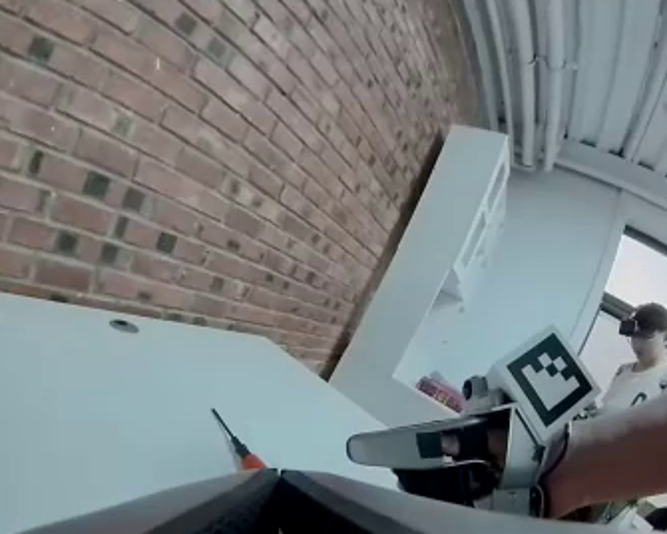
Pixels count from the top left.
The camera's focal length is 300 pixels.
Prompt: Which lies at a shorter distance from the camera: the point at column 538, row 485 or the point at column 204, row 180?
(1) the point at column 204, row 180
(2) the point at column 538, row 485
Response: (2)

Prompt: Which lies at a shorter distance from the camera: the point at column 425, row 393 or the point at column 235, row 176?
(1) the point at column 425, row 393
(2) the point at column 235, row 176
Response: (2)

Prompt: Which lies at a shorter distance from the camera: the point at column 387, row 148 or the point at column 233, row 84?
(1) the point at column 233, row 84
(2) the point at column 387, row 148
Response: (1)

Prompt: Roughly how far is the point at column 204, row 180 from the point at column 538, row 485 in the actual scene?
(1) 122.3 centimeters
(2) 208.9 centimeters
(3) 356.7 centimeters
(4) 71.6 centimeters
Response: (4)

